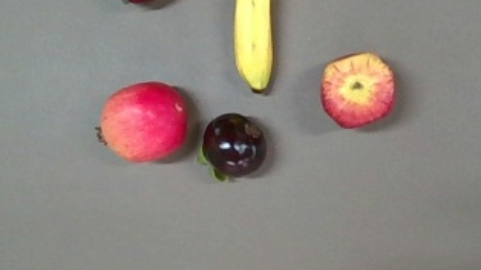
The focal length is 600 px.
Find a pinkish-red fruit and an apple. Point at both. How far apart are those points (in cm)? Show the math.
Pinkish-red fruit: at (144, 117), depth ≈ 53.2 cm
Apple: at (359, 82), depth ≈ 51.6 cm
Gap across the image ≈ 19.3 cm
Depth gap = 53.2 − 51.6 = 1.6 cm
Distance = √(gap across the image² + depth gap²) = √(19.3² + 1.6²) = 19.4 cm
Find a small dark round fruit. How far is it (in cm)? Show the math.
Location: (233, 148)
Edges: (202, 144), (265, 144)
Size in pixels = 265 − 202 = 63 px
Physical size ≈ 5.8 cm
Depth = focal length × physical size / size in pixels = 600 × 5.8 / 63 = 55.2 cm
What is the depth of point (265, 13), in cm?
54.7
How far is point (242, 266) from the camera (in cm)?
60.2
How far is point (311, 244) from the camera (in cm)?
59.5
